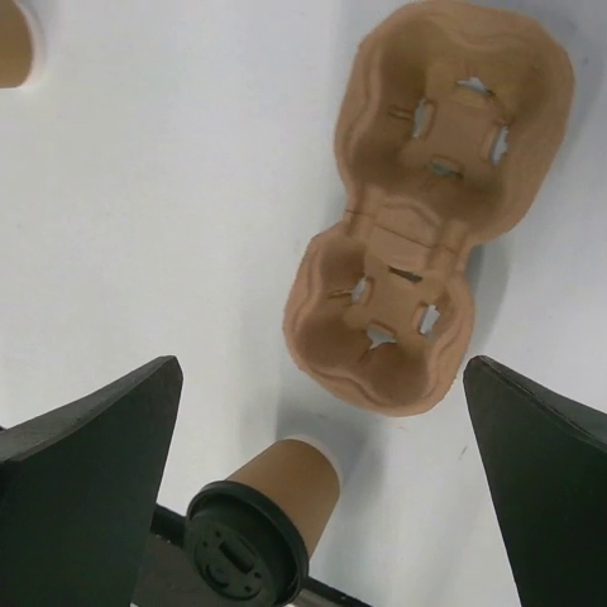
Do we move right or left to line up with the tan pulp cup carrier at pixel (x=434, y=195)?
right
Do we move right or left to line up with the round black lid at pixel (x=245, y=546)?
left
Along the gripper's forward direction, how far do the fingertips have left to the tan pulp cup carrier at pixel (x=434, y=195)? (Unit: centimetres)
12
